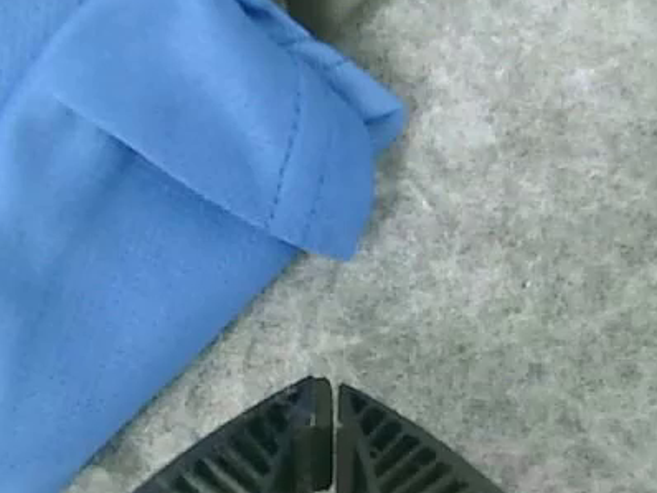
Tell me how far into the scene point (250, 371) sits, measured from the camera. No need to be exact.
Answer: 14cm.
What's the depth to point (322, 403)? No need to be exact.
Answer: 13cm.
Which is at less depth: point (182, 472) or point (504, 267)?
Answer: Point (182, 472).
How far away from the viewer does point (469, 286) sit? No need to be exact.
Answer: 14cm.
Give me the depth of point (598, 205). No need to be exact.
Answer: 14cm.
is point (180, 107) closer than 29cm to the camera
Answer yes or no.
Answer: Yes.
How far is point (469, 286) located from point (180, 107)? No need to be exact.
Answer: 6cm.
